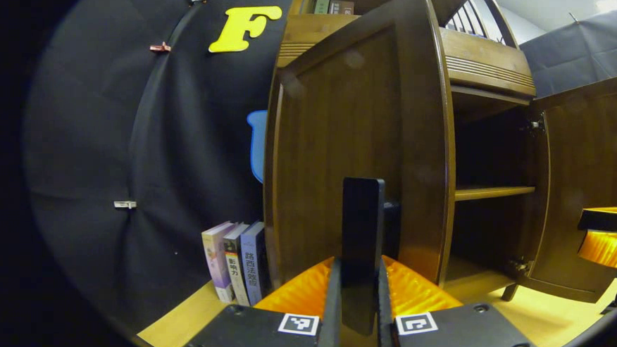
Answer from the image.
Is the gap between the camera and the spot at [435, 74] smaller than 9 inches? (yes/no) Yes.
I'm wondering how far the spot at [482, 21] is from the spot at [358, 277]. 34.1 inches.
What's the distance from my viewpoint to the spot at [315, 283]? 4.5 inches.
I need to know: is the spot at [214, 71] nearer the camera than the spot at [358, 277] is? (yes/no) No.
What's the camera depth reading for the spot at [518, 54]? 11.0 inches.
